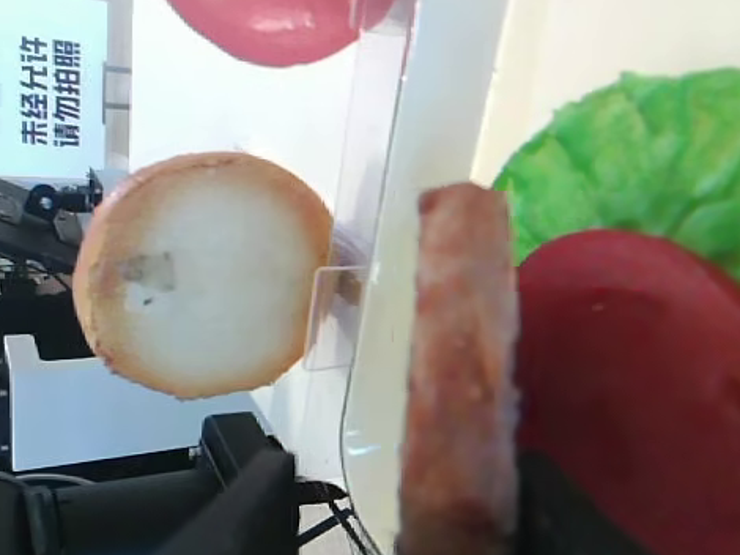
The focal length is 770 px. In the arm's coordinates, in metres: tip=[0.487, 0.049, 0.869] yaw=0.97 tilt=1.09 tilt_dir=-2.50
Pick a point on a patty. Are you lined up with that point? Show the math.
Patty: at (457, 446)
Going straight down, the gripper lands at: (620, 466)
Error right in the image ~ 0.018 m, after correcting for the viewing angle (in raw pixels, the point is left of the landing spot)
Error up in the image ~ 0.012 m
Image right, in the arm's axes = (cos(yaw), sin(yaw)) = (cos(0.97), sin(0.97)) = (0.565, 0.825)
Image up, in the arm's axes = (-sin(yaw), cos(yaw)) = (-0.825, 0.565)
Move = error right * image right + error up * image up = 0.018 * (0.565, 0.825) + 0.012 * (-0.825, 0.565) = (0.000, 0.022) m
New position = tip + move = (0.487, 0.049) + (0.000, 0.022) = (0.487, 0.071) m
Distance to move = sqrt(0.000**2 + 0.022**2) = 0.022 m
Lined up (within 0.02 m)? 0.022 >= 0.02, so no
